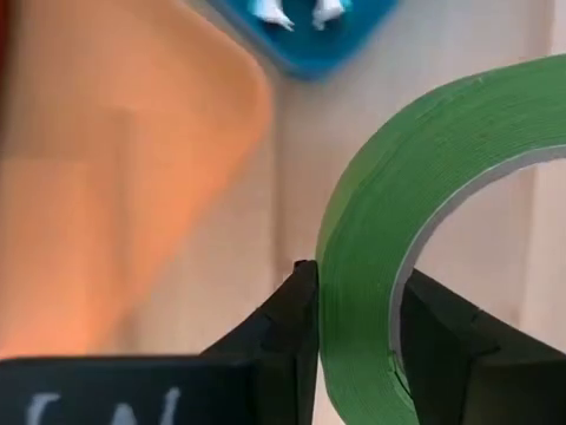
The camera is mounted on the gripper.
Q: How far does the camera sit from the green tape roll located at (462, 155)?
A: I'd say 8.1 cm.
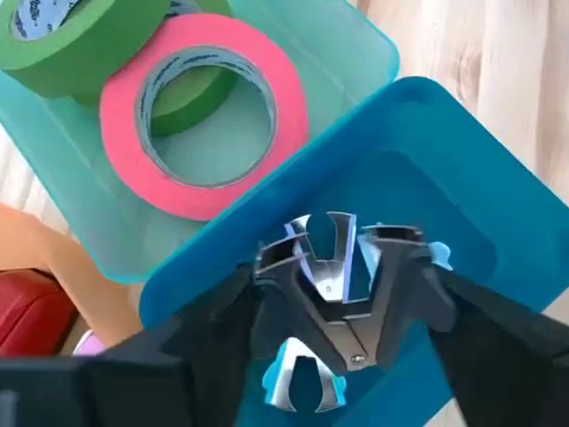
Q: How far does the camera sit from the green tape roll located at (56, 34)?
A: I'd say 20.6 cm.
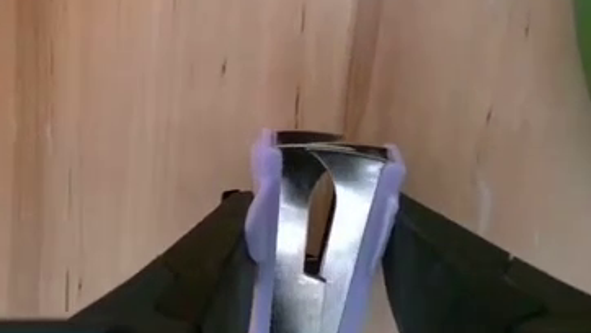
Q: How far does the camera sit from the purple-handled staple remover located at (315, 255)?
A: I'd say 9.7 cm.
